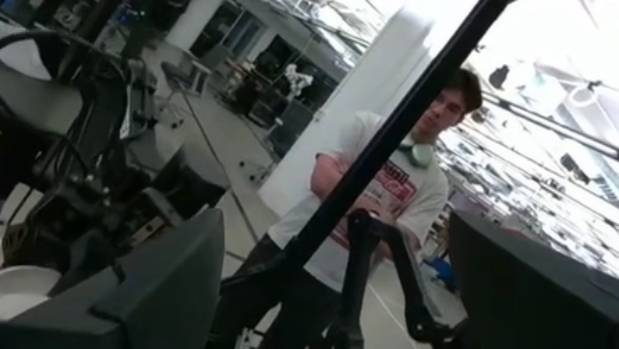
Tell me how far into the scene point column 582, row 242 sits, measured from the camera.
4.795 m

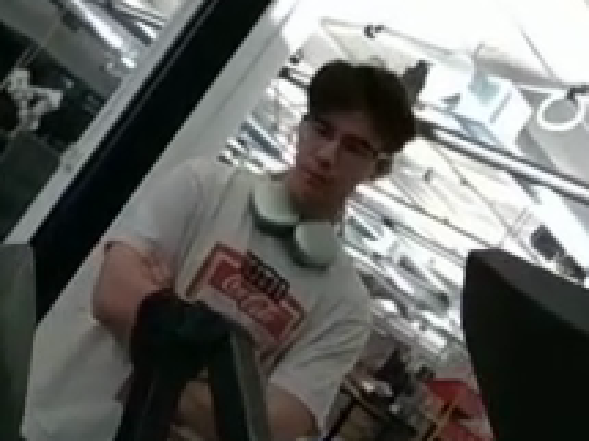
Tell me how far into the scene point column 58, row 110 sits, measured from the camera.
5.166 m

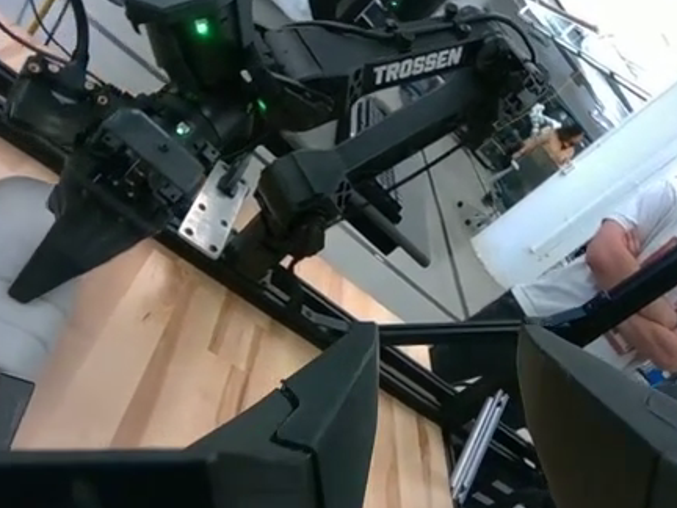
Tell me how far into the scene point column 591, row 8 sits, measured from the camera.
4.313 m

